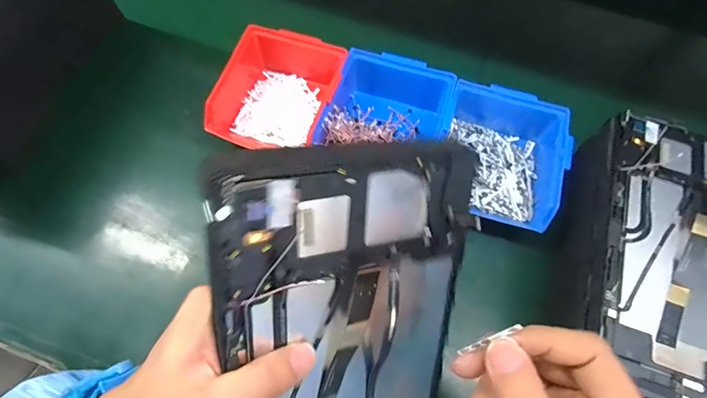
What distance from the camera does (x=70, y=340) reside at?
367 mm

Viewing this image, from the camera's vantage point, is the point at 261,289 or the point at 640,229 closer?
the point at 261,289

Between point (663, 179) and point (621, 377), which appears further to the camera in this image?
point (663, 179)

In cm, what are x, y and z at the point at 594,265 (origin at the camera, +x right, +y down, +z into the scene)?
(19.4, 5.3, 32.1)

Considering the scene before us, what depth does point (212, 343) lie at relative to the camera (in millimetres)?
211

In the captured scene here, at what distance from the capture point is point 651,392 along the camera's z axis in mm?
273

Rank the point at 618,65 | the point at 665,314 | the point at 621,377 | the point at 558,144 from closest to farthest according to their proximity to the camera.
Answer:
1. the point at 621,377
2. the point at 665,314
3. the point at 558,144
4. the point at 618,65

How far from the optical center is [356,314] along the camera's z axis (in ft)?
0.722

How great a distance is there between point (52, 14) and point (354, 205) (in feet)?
1.335

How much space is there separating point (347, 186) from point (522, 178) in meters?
0.298

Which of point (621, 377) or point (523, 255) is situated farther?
point (523, 255)

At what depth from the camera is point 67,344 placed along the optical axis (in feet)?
1.198

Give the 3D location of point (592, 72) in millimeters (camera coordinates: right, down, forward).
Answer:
(652, -346, 1088)

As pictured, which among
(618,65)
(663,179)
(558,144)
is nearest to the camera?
(663,179)

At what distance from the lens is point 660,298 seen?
0.986ft

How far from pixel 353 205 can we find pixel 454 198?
0.215 feet

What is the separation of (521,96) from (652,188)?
15.0 cm

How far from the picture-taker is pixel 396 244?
0.228 m

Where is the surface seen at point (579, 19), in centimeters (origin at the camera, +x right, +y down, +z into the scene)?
(56.8, -45.1, 100.4)

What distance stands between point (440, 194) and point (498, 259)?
20.7 centimetres

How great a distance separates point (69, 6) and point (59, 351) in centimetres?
34.5

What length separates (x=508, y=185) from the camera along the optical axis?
42.6 cm

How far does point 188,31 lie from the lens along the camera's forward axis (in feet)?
2.242
